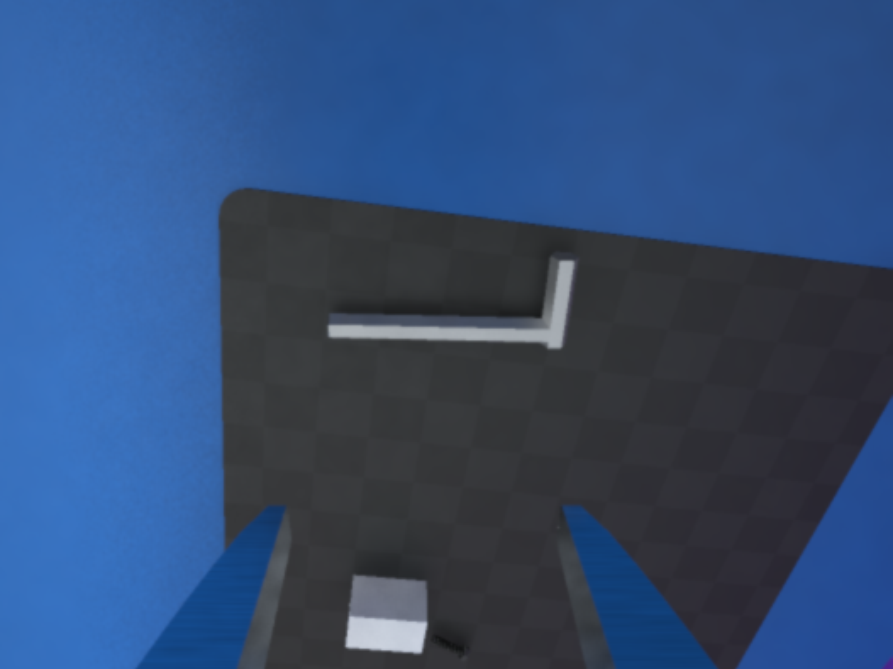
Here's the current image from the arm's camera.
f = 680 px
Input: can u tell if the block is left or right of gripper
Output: left
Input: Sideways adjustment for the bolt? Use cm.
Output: right 1.5
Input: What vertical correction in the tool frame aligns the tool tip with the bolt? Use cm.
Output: down 16.1
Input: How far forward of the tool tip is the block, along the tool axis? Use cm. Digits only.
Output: 7.9
